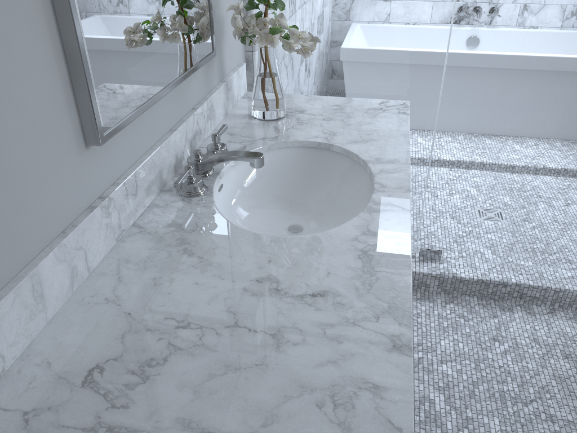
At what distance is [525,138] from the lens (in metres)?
4.55

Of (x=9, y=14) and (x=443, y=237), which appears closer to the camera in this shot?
(x=9, y=14)

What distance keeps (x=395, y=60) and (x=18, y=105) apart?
14.8 feet

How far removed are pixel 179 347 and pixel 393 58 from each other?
454 cm

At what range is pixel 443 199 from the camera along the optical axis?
4.10m

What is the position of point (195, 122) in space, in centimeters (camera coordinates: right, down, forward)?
(-27, -27, 145)

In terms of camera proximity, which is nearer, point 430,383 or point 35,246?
point 35,246

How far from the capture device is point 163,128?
1.29 meters

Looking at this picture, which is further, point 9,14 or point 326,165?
point 326,165

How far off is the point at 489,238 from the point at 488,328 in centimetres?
188

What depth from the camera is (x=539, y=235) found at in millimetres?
3764

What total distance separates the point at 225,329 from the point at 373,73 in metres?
4.52

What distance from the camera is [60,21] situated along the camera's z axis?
2.76 ft

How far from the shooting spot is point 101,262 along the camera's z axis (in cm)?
101

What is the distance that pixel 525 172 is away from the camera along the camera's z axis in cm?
424

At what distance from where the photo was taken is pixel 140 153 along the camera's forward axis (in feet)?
3.85

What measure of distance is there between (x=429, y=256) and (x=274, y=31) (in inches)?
51.0

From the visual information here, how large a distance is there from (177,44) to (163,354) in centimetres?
80

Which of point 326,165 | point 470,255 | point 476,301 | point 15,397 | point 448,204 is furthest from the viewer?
point 448,204

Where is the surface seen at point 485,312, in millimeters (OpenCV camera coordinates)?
(845, 410, 2143)

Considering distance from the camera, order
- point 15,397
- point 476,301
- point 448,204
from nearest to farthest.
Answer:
point 15,397 → point 476,301 → point 448,204

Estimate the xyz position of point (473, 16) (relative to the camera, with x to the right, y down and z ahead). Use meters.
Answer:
(1.92, -2.08, 5.18)

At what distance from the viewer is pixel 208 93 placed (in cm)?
157
